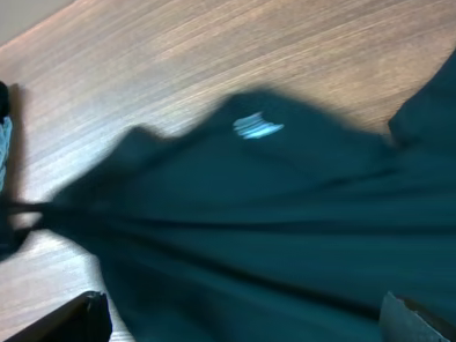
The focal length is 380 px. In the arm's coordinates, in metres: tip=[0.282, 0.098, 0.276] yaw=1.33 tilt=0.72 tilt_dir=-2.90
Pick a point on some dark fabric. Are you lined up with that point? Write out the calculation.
Dark fabric: at (256, 236)
Where the gripper would land if lowered straight down: (360, 266)
Error right in the picture ~ -0.105 m
Error up in the picture ~ 0.029 m
Picture right, in the arm's axes = (cos(yaw), sin(yaw)) = (cos(1.33), sin(1.33)) = (0.238, 0.971)
Picture up, in the arm's axes = (-sin(yaw), cos(yaw)) = (-0.971, 0.238)
Move = error right * picture right + error up * picture up = -0.105 * (0.238, 0.971) + 0.029 * (-0.971, 0.238) = (-0.053, -0.095) m
Target = tip + move = (0.282, 0.098) + (-0.053, -0.095) = (0.229, 0.003) m
Distance to move = sqrt((-0.053)**2 + (-0.095)**2) = 0.109 m
Lined up (within 0.02 m)? 0.109 >= 0.02, so no
